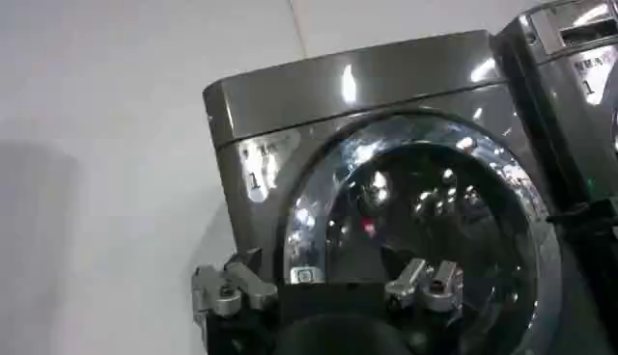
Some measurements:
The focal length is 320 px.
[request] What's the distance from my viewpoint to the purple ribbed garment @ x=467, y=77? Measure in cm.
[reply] I can't see the purple ribbed garment here.
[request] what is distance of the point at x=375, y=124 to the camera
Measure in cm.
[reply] around 63 cm
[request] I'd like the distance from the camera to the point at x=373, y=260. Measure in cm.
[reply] around 66 cm
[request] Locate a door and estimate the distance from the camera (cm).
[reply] x=425, y=222, 70 cm
